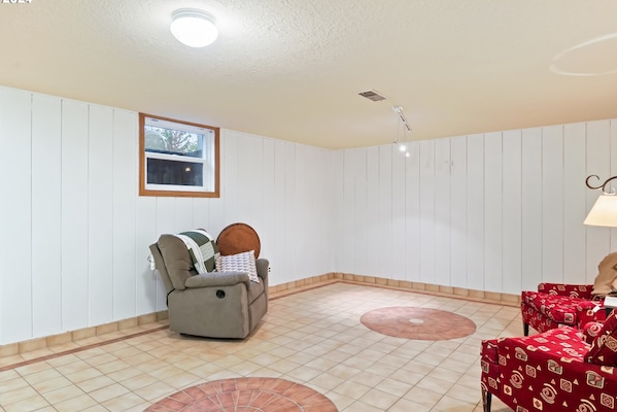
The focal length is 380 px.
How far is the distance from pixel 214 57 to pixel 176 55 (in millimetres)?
250

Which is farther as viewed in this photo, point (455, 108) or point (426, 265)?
point (426, 265)

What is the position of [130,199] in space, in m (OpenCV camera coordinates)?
(-1.92, -0.07, 4.09)

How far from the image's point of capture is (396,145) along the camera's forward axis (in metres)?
6.13

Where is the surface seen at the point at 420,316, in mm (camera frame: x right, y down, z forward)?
(1338, 1320, 4456)

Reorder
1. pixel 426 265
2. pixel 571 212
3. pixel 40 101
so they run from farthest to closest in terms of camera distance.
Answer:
pixel 426 265 > pixel 571 212 > pixel 40 101

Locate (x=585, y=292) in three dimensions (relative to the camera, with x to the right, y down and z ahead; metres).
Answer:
(2.66, 0.82, 3.56)

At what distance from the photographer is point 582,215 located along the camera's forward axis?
15.1 ft

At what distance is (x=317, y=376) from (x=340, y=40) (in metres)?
2.40

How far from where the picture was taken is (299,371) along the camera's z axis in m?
2.98

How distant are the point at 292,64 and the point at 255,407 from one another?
2.34m

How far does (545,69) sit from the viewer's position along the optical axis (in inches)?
109

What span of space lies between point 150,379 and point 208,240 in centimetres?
164

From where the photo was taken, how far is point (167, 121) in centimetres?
443

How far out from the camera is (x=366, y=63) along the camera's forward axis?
2694 mm

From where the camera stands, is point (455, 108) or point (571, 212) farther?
point (571, 212)

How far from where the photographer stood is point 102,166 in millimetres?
3884

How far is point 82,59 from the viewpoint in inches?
105

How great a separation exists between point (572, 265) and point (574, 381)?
3480 millimetres

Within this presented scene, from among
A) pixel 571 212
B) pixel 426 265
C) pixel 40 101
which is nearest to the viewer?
pixel 40 101

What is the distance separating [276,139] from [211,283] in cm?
288

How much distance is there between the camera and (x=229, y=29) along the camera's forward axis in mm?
2204

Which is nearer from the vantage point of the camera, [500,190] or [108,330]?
[108,330]
